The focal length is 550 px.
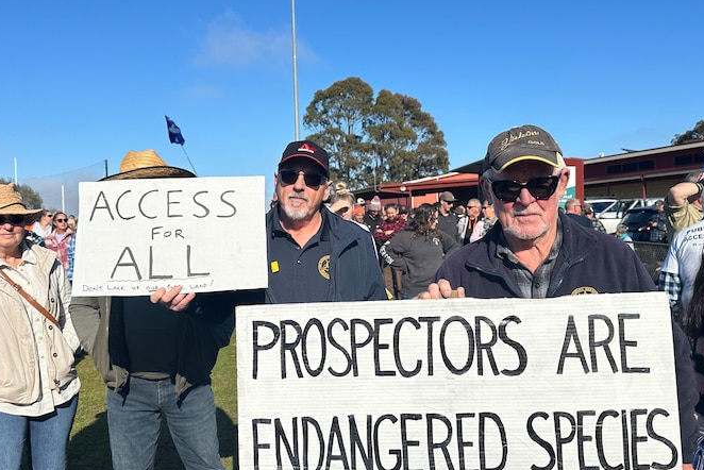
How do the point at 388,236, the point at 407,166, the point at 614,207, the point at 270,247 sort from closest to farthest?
1. the point at 270,247
2. the point at 388,236
3. the point at 614,207
4. the point at 407,166

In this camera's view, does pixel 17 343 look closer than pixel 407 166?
Yes

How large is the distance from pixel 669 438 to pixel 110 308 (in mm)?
2687

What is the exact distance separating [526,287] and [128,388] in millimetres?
2258

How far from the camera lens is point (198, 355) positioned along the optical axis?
3068 mm

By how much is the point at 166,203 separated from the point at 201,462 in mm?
1690

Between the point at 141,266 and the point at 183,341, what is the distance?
2.90 ft

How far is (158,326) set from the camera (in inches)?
119

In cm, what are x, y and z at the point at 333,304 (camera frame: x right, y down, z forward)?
(-7, 25, 194)

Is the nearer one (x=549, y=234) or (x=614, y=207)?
(x=549, y=234)

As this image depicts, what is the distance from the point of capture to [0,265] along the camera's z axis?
301cm

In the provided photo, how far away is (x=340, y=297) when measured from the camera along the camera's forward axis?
111 inches

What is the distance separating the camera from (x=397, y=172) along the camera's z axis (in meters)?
51.6

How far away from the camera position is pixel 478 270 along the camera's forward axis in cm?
214

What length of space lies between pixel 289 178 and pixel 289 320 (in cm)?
113

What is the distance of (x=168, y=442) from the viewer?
5.47 m

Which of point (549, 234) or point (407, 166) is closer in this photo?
point (549, 234)

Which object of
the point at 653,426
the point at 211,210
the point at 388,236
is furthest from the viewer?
the point at 388,236

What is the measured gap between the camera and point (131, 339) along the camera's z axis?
302 centimetres

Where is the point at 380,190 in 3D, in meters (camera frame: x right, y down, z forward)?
(1.78, -2.78, 34.70)

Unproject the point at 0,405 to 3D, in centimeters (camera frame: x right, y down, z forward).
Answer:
(-187, 91, 287)

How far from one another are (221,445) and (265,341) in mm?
3662

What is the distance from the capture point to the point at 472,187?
3198 centimetres
